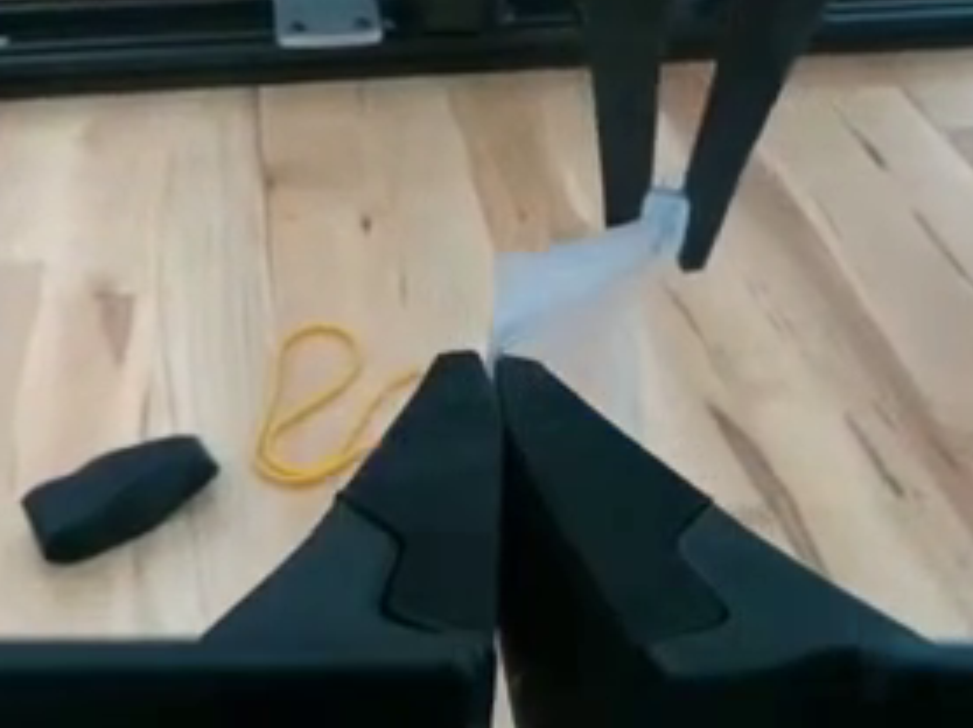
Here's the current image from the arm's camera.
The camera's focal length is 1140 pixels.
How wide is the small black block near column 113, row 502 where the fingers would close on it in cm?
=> Approximately 2.6 centimeters.
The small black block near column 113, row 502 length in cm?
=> Looks like 5.4 centimeters.
